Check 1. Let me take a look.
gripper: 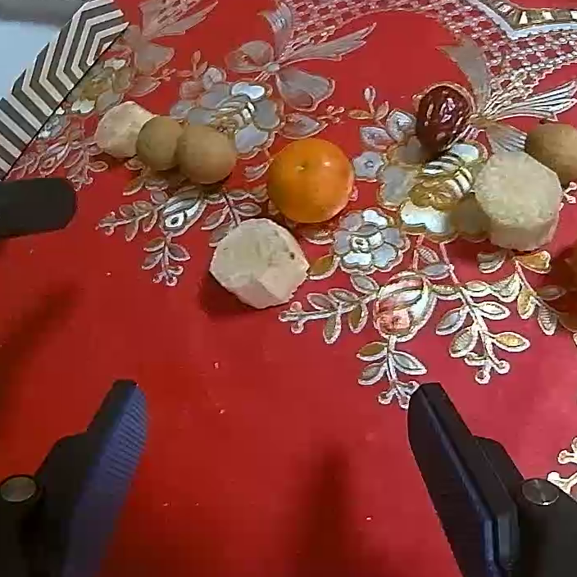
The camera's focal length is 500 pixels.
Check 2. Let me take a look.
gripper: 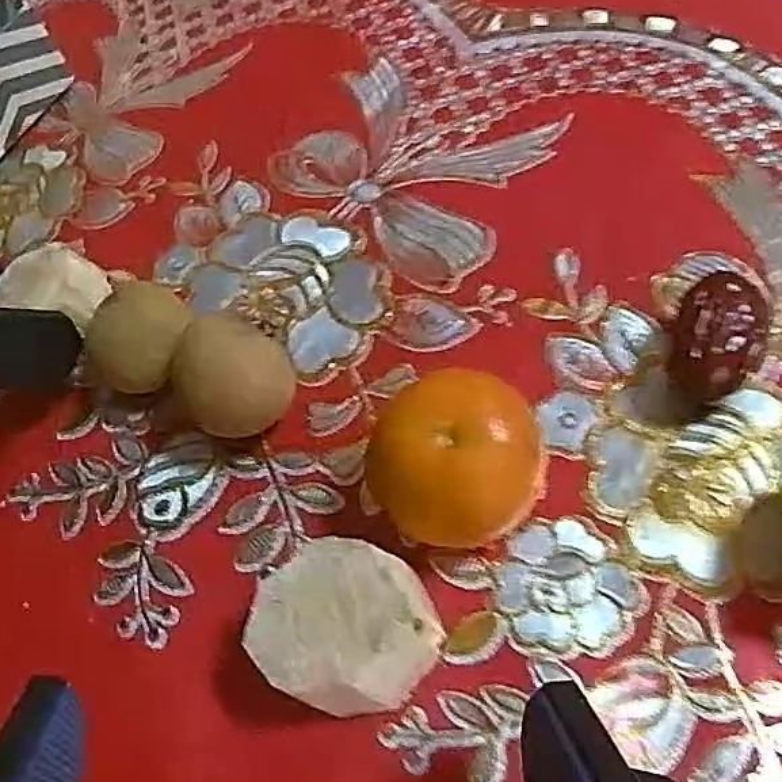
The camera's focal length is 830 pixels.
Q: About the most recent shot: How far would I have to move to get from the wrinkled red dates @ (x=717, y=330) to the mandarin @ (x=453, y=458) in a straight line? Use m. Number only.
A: 0.060
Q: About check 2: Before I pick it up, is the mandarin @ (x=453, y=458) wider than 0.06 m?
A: no
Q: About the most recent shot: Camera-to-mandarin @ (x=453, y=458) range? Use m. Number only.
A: 0.138
